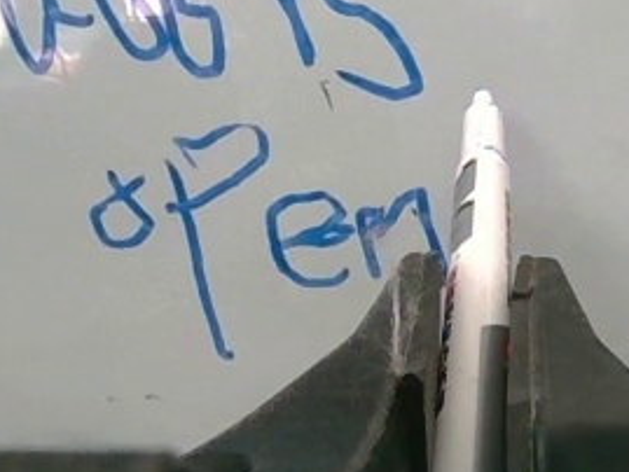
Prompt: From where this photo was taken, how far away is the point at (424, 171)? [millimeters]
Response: Roughly 245mm.

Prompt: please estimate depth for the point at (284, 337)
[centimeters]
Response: About 28.6cm.

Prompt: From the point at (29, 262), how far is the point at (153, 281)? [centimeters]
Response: About 3.6cm.

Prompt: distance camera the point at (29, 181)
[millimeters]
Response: Approximately 287mm.

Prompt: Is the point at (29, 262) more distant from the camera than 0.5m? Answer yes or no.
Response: no

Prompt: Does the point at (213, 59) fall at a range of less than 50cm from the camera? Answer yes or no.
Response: yes

